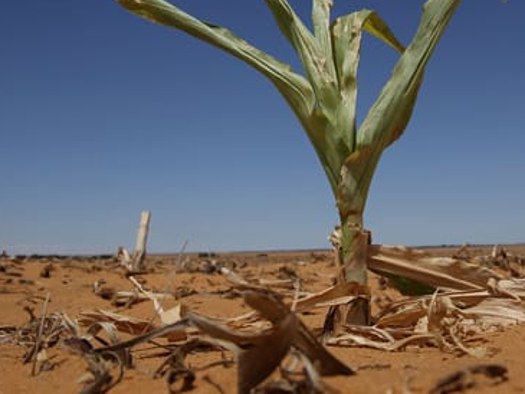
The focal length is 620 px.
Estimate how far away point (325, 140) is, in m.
0.529
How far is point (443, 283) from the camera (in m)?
0.554
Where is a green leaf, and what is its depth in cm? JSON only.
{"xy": [410, 75], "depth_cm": 53.9}
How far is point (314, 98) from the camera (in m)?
0.531
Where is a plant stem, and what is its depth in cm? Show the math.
Pixel: (355, 263)
Opposite edges: (351, 212), (360, 324)
Size in pixels = sqrt((360 - 351)**2 + (324 - 212)**2) = 112 px
Physical size ~ 9.1 cm
Distance = focal length * physical size / size in pixels = 620 * 9.1 / 112 = 50.4 cm
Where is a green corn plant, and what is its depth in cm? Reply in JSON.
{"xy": [332, 84], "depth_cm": 53.6}
